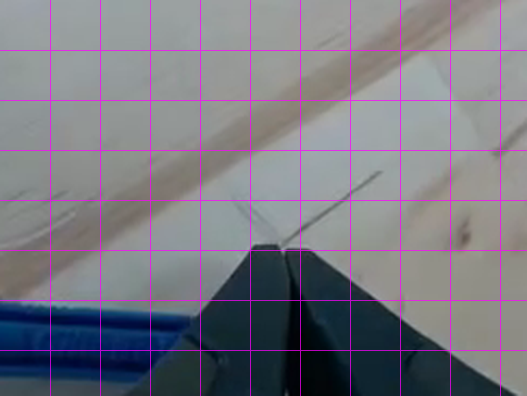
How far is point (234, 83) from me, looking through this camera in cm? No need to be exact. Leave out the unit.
12

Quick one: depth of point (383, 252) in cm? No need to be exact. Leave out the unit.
13

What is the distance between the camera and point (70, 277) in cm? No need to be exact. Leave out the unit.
11

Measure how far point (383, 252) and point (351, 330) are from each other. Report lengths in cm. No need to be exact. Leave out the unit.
5

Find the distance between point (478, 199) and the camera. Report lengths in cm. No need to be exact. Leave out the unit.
14

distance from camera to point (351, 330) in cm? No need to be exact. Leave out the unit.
8

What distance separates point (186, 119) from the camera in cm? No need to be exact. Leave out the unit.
12

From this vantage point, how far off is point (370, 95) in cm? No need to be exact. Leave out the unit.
13

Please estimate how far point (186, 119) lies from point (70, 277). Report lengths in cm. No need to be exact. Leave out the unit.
3

